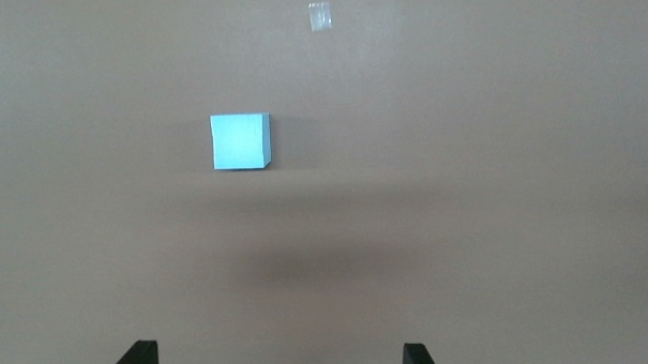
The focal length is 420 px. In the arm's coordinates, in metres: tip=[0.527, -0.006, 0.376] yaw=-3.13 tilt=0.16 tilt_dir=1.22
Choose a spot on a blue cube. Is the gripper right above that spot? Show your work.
Blue cube: at (242, 141)
Where the gripper would land: (317, 171)
Gap right in the image ≈ -0.084 m
Gap up in the image ≈ 0.045 m
Image right, in the arm's axes = (cos(yaw), sin(yaw)) = (cos(-3.13), sin(-3.13)) = (-1.000, -0.012)
Image up, in the arm's axes = (-sin(yaw), cos(yaw)) = (0.012, -1.000)
Move = gap right × image right + gap up × image up = -0.084 × (-1.000, -0.012) + 0.045 × (0.012, -1.000) = (0.085, -0.044) m
Target = tip + move = (0.527, -0.006) + (0.085, -0.044) = (0.612, -0.050) m
Distance to move = √(0.085² + (-0.044)²) = 0.096 m
Lined up (within 0.02 m)? 0.096 ≥ 0.02, so no
